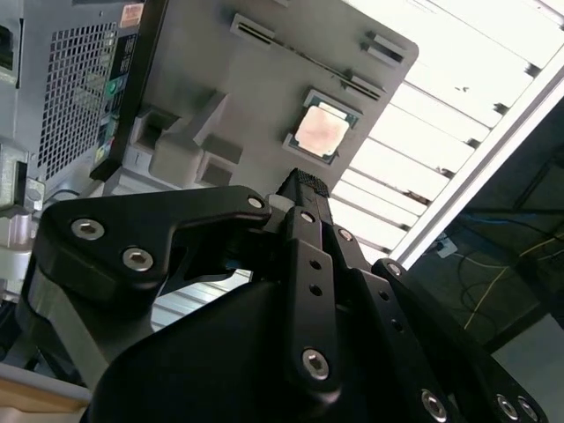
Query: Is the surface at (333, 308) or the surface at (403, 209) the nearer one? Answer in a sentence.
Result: It looks like the surface at (333, 308) is nearer.
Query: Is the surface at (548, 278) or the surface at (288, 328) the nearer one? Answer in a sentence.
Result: It looks like the surface at (288, 328) is nearer.
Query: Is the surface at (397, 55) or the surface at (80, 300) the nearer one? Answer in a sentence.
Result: It looks like the surface at (80, 300) is nearer.
